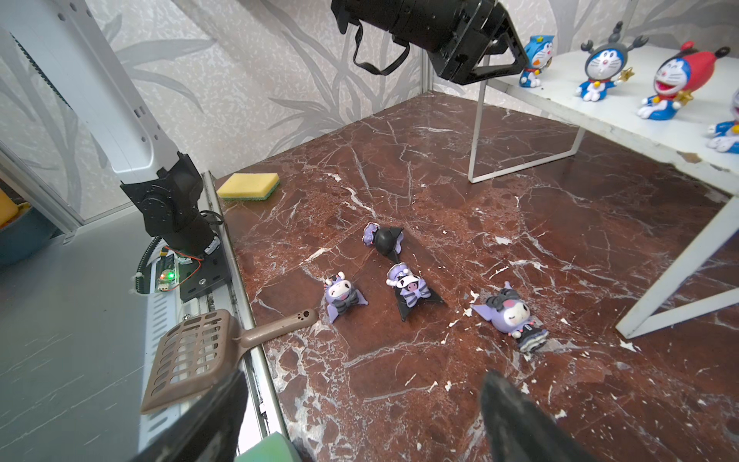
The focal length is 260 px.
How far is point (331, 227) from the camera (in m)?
0.446
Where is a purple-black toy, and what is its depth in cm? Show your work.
Location: (386, 238)
Edges: (362, 239), (400, 245)
Size in pixels = √((400 - 362)² + (245 - 239)²) = 38 px
Actual size ≈ 5.6 cm
Depth = focal length × actual size / size in pixels = 260 × 5.6 / 38 = 38.3 cm
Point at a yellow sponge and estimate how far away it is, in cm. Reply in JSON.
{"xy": [247, 186], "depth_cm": 54.7}
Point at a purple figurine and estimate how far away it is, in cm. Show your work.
Location: (504, 310)
Edges: (500, 331), (528, 309)
Size in pixels = √((528 - 500)² + (331 - 309)²) = 36 px
Actual size ≈ 3.4 cm
Depth = focal length × actual size / size in pixels = 260 × 3.4 / 36 = 24.6 cm
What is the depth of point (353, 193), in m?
0.507
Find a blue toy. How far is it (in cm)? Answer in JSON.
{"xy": [540, 45], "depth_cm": 28.0}
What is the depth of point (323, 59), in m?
0.701
